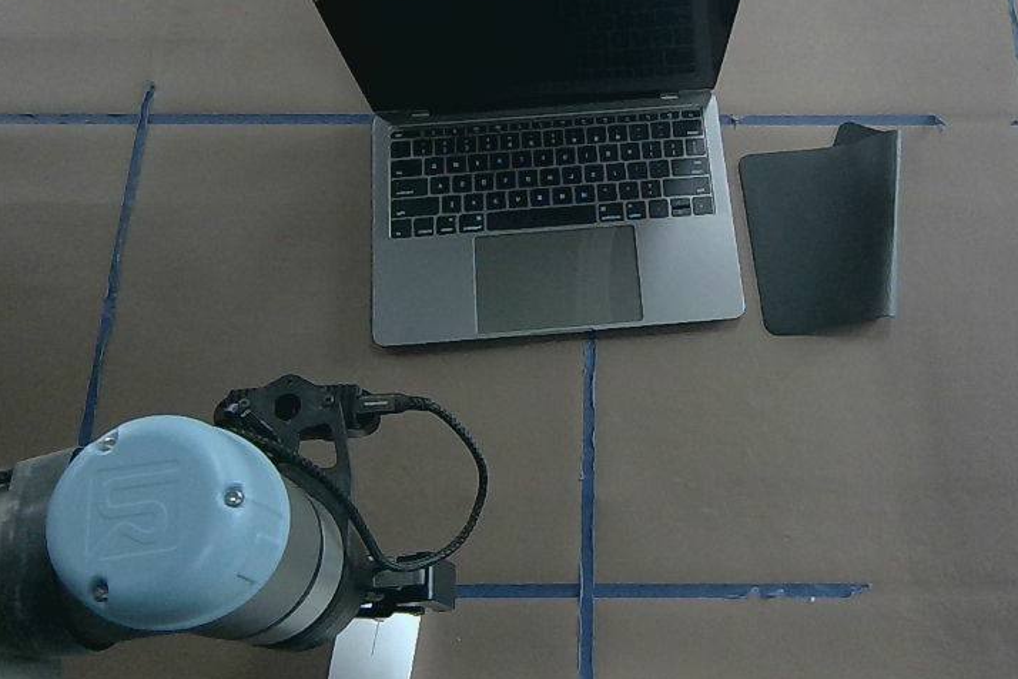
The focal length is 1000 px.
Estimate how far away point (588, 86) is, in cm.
89.5
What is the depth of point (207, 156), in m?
0.883
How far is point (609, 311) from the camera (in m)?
0.825
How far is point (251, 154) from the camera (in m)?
0.887
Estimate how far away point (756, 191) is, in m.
0.871
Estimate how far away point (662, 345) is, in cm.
82.5
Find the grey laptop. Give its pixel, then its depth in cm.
(585, 123), 88.9 cm
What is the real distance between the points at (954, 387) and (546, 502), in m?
0.344
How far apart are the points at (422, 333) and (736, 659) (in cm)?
35.1
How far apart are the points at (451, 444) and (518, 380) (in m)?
0.074
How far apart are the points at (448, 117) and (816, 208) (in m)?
0.335
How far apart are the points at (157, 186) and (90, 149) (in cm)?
7.8
